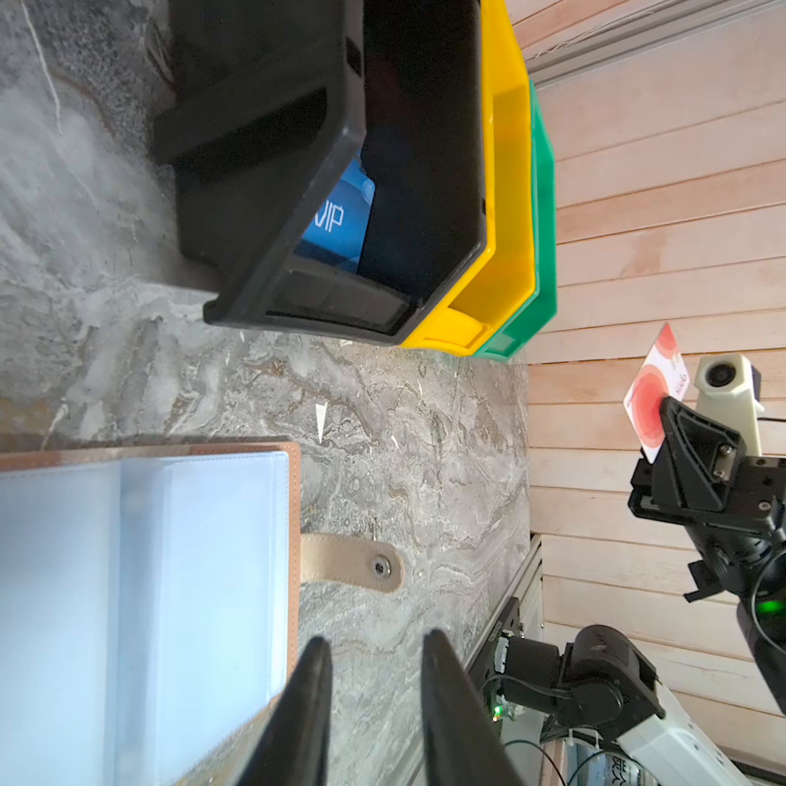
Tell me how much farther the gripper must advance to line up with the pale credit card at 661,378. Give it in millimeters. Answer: 230 mm
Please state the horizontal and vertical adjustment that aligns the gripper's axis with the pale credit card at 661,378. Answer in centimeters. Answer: right 21.2 cm / down 3.9 cm
